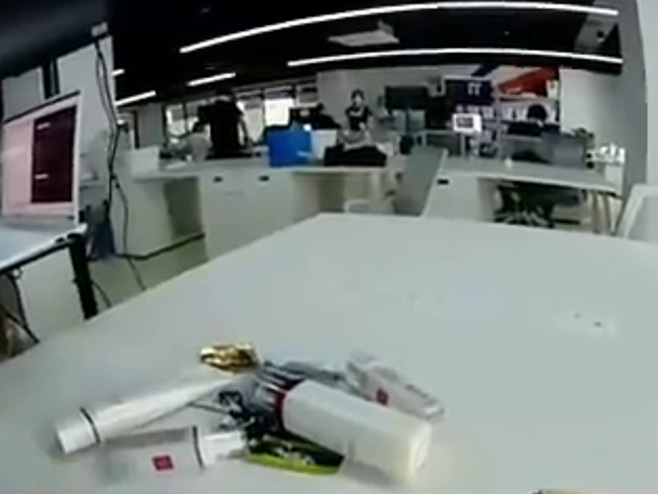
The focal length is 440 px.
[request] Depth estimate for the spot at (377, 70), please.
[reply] 5.787 meters
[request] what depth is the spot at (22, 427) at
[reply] 0.351 meters
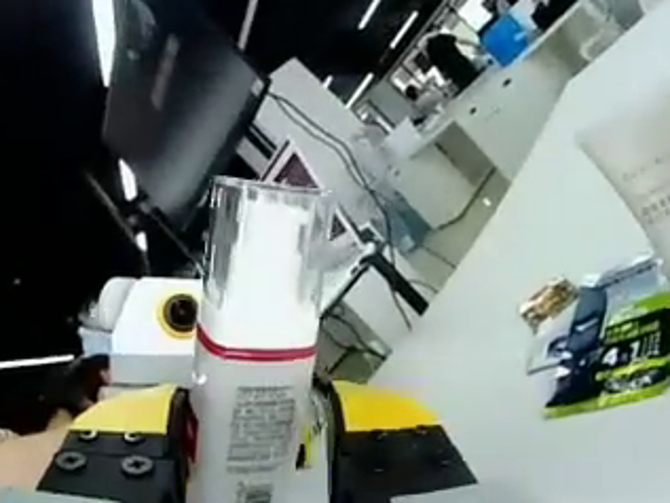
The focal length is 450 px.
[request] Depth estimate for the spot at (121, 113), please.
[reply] 0.922 meters
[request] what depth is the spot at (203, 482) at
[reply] 0.100 meters
